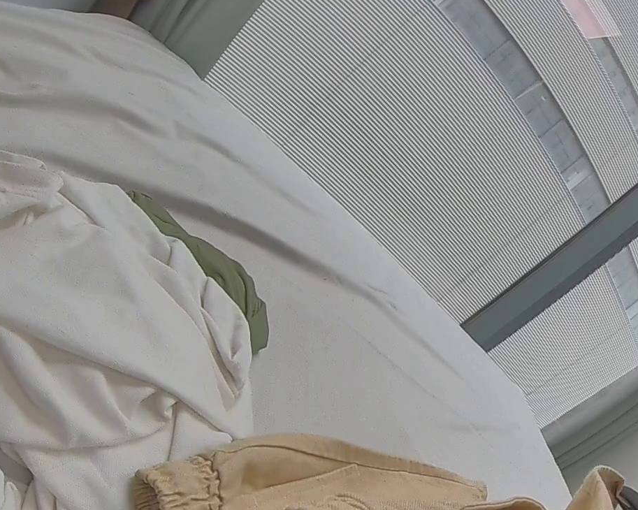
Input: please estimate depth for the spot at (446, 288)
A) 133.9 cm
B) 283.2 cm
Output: A) 133.9 cm
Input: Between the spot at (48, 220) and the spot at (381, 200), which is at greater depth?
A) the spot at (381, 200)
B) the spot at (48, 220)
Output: A) the spot at (381, 200)
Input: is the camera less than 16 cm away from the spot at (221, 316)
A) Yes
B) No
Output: B) No
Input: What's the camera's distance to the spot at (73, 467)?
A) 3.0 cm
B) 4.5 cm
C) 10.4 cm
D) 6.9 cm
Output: C) 10.4 cm
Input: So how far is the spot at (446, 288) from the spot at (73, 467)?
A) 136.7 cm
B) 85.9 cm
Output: A) 136.7 cm
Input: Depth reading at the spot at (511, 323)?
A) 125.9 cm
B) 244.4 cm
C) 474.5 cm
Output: A) 125.9 cm
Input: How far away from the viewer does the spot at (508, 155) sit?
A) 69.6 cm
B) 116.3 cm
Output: B) 116.3 cm
